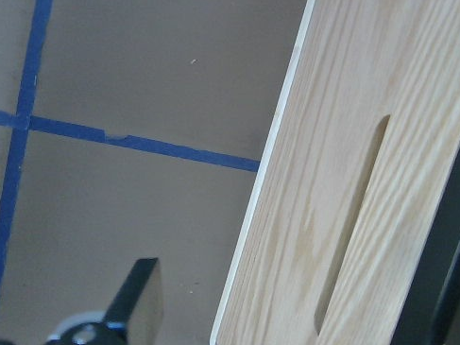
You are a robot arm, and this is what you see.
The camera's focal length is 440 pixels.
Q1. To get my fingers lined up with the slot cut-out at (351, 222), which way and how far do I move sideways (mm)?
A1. right 35

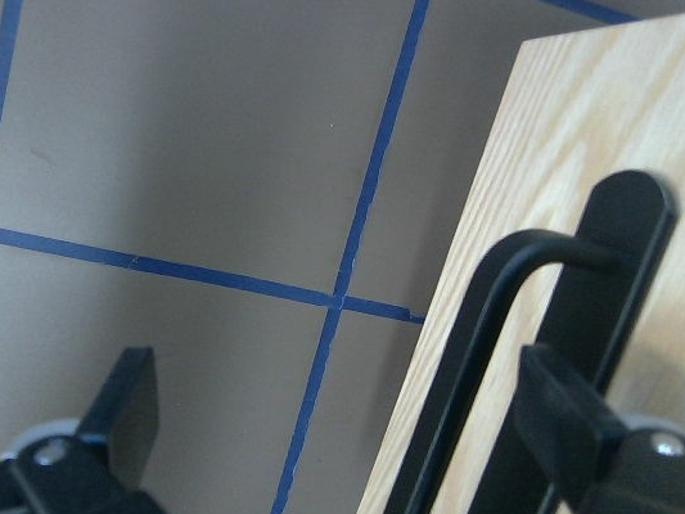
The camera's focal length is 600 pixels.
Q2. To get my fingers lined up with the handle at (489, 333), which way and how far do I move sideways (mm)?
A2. right 36

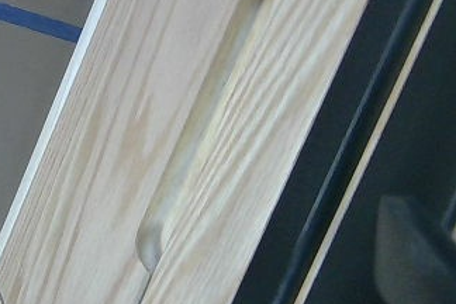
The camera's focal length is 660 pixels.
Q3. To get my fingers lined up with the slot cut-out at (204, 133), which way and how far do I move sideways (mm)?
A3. right 14

